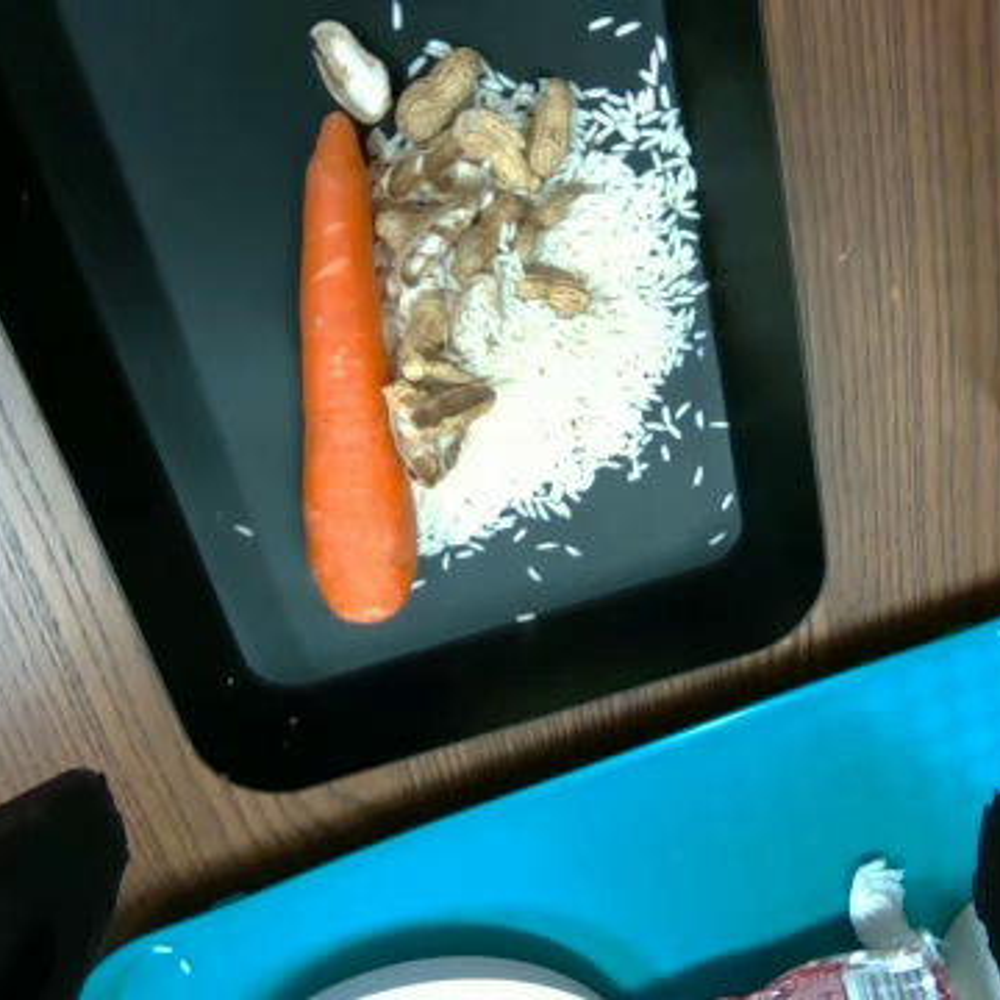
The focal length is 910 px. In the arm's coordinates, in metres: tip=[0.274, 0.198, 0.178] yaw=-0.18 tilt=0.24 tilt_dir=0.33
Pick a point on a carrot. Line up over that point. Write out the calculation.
Carrot: at (356, 481)
Where the gripper would land: (424, 434)
Gap right in the picture ≈ -0.018 m
Gap up in the picture ≈ -0.011 m
Picture right, in the arm's axes = (cos(yaw), sin(yaw)) = (cos(-0.18), sin(-0.18)) = (0.984, -0.179)
Picture up, in the arm's axes = (-sin(yaw), cos(yaw)) = (0.179, 0.984)
Move = gap right * picture right + gap up * picture up = -0.018 * (0.984, -0.179) + (-0.011) * (0.179, 0.984) = (-0.020, -0.008) m
Target = tip + move = (0.274, 0.198) + (-0.020, -0.008) = (0.254, 0.190) m
Length of the move = sqrt((-0.020)^2 + (-0.008)^2) = 0.022 m
Lined up to begin with (within 0.02 m)? 0.022 >= 0.02, so no
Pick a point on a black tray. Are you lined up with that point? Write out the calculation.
Black tray: at (126, 240)
Where the gripper would land: (424, 434)
Gap right in the picture ≈ -0.074 m
Gap up in the picture ≈ 0.050 m
Picture right, in the arm's axes = (cos(yaw), sin(yaw)) = (cos(-0.18), sin(-0.18)) = (0.984, -0.179)
Picture up, in the arm's axes = (-sin(yaw), cos(yaw)) = (0.179, 0.984)
Move = gap right * picture right + gap up * picture up = -0.074 * (0.984, -0.179) + 0.050 * (0.179, 0.984) = (-0.064, 0.062) m
Target = tip + move = (0.274, 0.198) + (-0.064, 0.062) = (0.210, 0.260) m
Length of the move = sqrt((-0.064)^2 + 0.062^2) = 0.089 m
Lined up (within 0.02 m)? 0.089 >= 0.02, so no
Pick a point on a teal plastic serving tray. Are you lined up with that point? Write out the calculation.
Teal plastic serving tray: at (651, 876)
Where the gripper would land: (424, 434)
Gap right in the picture ≈ 0.082 m
Gap up in the picture ≈ -0.185 m
Picture right, in the arm's axes = (cos(yaw), sin(yaw)) = (cos(-0.18), sin(-0.18)) = (0.984, -0.179)
Picture up, in the arm's axes = (-sin(yaw), cos(yaw)) = (0.179, 0.984)
Move = gap right * picture right + gap up * picture up = 0.082 * (0.984, -0.179) + (-0.185) * (0.179, 0.984) = (0.048, -0.197) m
Target = tip + move = (0.274, 0.198) + (0.048, -0.197) = (0.322, 0.001) m
Length of the move = sqrt(0.048^2 + (-0.197)^2) = 0.203 m
Lined up (within 0.02 m)? 0.203 >= 0.02, so no
